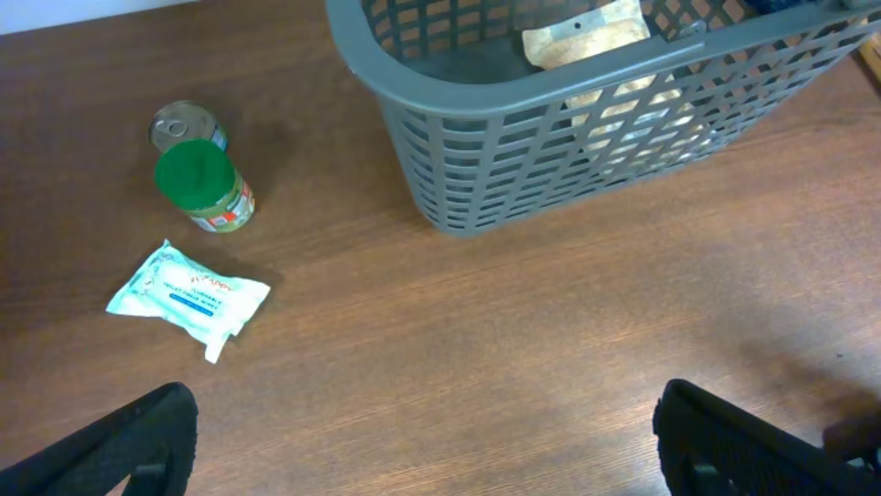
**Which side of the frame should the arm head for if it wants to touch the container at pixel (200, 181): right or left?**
Left

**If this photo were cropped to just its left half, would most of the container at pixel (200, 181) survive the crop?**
Yes

